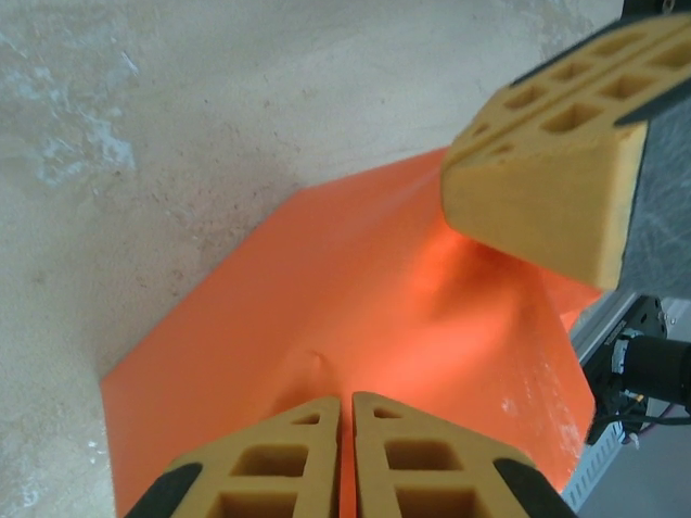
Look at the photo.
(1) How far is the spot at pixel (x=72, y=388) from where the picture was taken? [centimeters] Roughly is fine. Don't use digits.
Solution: Nineteen centimetres.
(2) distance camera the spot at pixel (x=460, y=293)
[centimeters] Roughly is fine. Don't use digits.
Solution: Eleven centimetres.
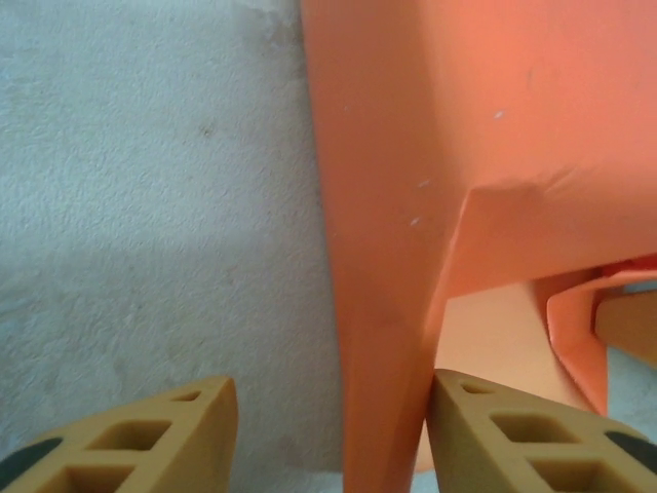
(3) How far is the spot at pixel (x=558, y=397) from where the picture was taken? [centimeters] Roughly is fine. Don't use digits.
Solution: Fifteen centimetres.
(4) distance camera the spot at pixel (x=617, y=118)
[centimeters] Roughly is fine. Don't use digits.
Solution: Eight centimetres.
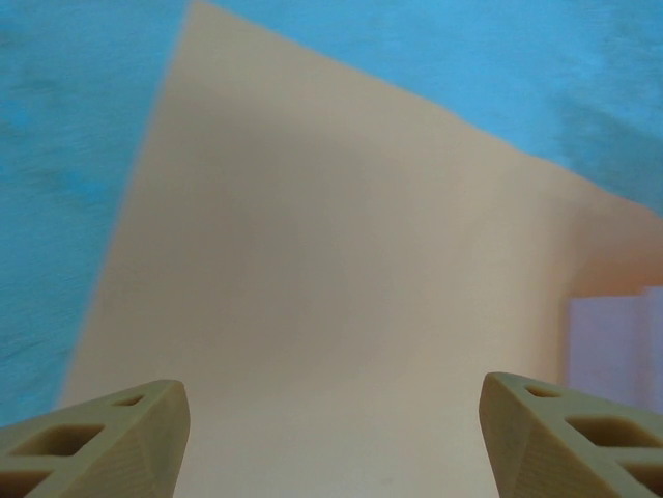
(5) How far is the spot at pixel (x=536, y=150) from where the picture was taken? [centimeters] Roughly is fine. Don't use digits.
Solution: Twenty-two centimetres.
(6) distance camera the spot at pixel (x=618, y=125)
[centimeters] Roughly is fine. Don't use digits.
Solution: Twenty-five centimetres.
